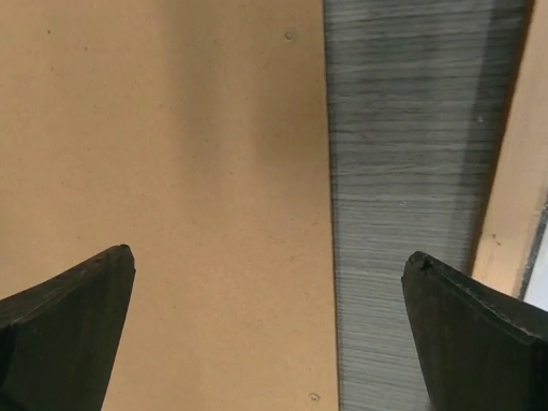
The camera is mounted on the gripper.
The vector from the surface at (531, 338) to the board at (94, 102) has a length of 20 centimetres.
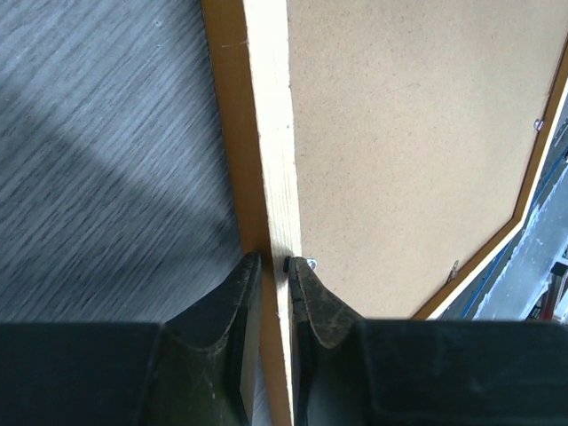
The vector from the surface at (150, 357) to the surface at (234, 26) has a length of 9 centimetres.
